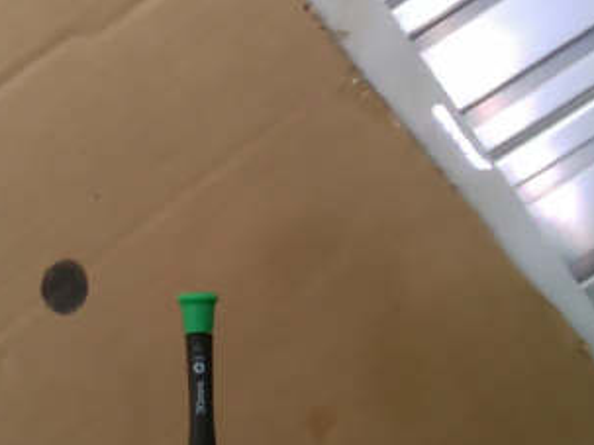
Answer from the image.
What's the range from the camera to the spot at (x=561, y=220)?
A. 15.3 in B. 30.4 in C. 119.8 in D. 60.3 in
A
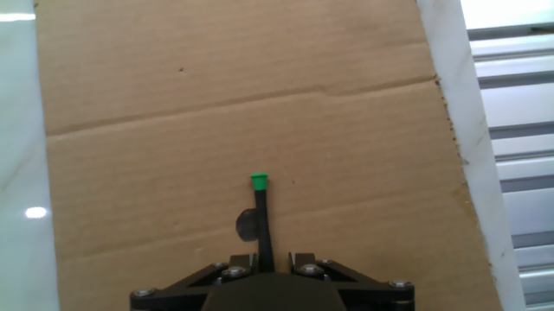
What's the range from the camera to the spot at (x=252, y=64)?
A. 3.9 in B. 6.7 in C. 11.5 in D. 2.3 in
C
